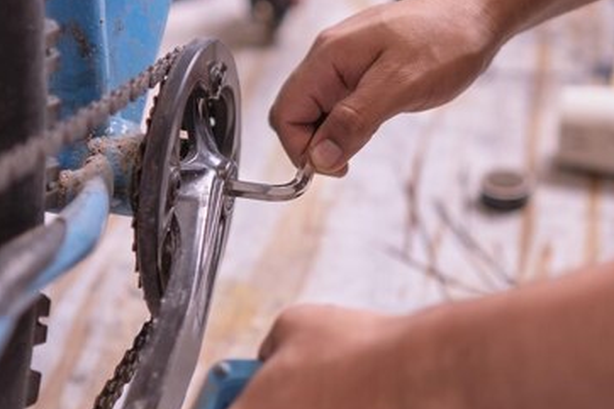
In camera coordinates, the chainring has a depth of 896 mm.
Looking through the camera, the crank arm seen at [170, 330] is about 817 mm away.
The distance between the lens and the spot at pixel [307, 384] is 719 mm.
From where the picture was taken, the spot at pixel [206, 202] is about 909 mm away.
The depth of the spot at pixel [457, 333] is 688 mm.
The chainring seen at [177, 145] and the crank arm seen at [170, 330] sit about 119 mm from each other.
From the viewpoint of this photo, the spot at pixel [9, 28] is 754 mm away.
